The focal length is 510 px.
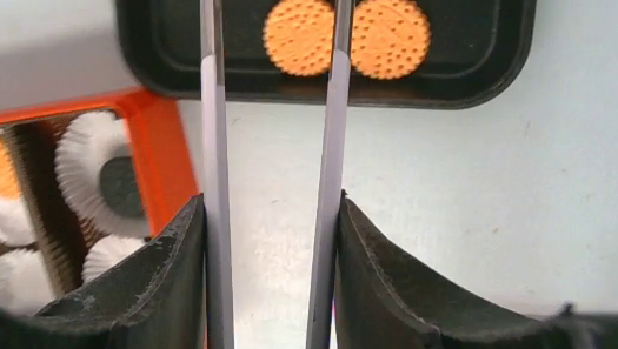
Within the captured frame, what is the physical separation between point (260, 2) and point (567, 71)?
0.18m

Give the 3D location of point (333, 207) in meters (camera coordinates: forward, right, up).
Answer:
(0.134, 0.006, -0.008)

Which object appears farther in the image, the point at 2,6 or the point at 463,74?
the point at 2,6

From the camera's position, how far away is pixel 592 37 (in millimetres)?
274

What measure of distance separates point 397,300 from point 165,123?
0.27 m

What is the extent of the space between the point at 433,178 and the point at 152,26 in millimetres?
205

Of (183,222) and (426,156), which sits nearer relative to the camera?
(183,222)

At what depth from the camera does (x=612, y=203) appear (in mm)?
301

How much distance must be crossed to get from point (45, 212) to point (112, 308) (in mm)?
321

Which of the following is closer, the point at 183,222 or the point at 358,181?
the point at 183,222

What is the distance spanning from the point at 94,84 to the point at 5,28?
82mm

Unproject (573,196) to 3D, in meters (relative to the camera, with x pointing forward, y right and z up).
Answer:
(0.304, 0.154, -0.013)

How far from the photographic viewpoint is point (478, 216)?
0.32 meters

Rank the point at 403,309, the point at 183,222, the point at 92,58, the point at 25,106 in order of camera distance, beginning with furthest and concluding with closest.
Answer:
the point at 25,106 → the point at 92,58 → the point at 183,222 → the point at 403,309

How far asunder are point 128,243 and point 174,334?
1.006ft

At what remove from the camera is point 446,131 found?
308 mm

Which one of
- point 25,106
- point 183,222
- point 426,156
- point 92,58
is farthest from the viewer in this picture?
point 25,106

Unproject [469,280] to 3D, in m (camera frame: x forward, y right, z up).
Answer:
(0.337, 0.102, -0.068)

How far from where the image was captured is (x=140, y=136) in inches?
11.70

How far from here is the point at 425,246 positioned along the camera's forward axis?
336 mm

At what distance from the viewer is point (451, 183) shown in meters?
0.32

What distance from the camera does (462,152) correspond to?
310 millimetres

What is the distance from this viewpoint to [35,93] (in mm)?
366
